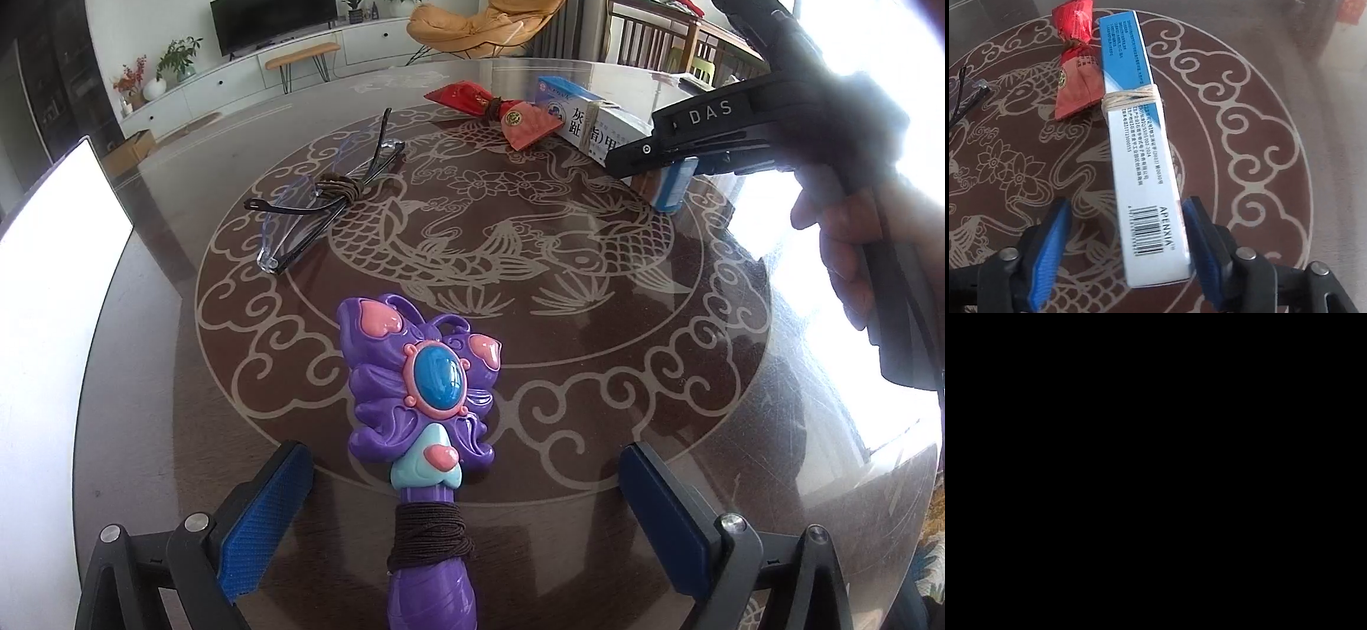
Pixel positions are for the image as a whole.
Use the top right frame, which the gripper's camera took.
What gripper opening do I need for the blue-and-white box at (1141, 143)? [m] Answer: The span of the blue-and-white box at (1141, 143) from edge to edge is 0.02 meters.
How far away from the viewer does the red candy-shaped packet at (1078, 70) sit? [m] Answer: The red candy-shaped packet at (1078, 70) appears at a camera distance of 0.15 meters.
